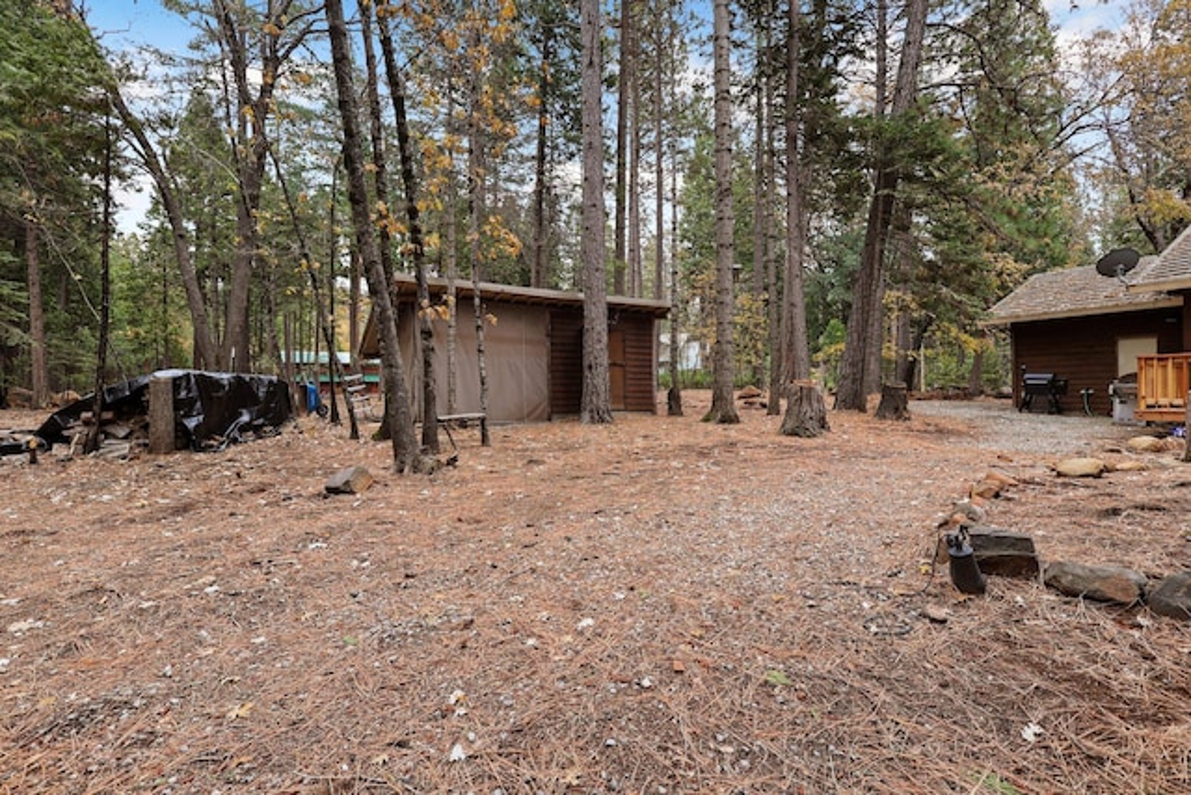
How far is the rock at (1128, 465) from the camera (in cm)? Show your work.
Edges: (1108, 465), (1148, 464)
Real span ≈ 33.8 cm
Span in the image = sqrt((1148 - 1108)^2 + (465 - 464)^2) = 40 px
Focal length ≈ 540 px
Depth = focal length * real span / span in the image = 540 * 33.8 / 40 = 456.3 cm
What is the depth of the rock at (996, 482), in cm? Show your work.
Edges: (970, 496), (1009, 476)
Real span ≈ 31.9 cm
Span in the image = sqrt((1009 - 970)^2 + (496 - 476)^2) = 44 px
Depth = focal length * real span / span in the image = 540 * 31.9 / 44 = 391.5 cm
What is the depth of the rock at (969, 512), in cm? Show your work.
Edges: (951, 513), (987, 513)
Real span ≈ 21.3 cm
Span in the image = 987 - 951 = 36 px
Depth = focal length * real span / span in the image = 540 * 21.3 / 36 = 319.5 cm
